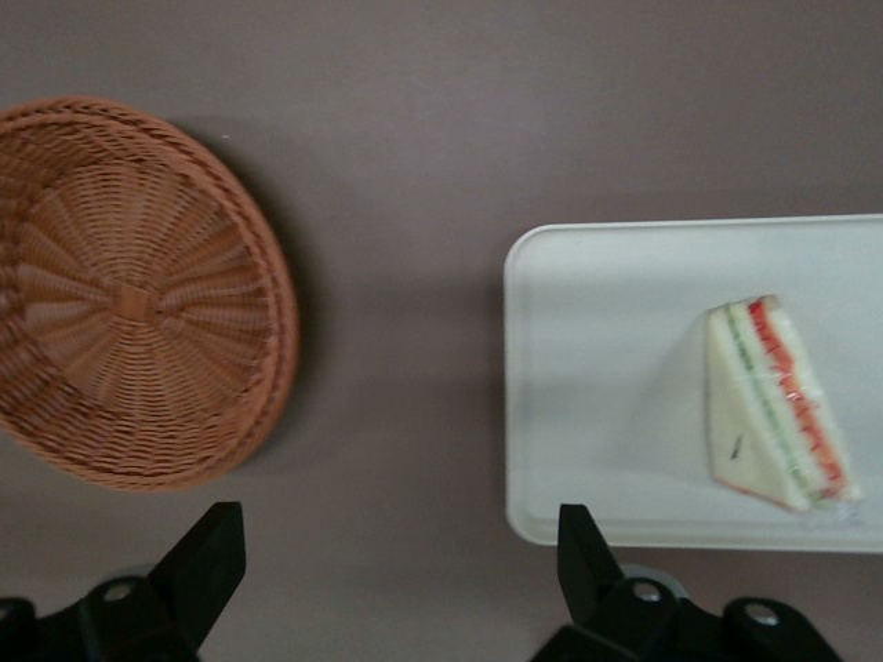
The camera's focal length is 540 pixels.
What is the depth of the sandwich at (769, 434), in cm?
36.1
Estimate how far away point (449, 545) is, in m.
0.475
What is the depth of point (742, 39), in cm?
34.8
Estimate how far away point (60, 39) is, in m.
0.392
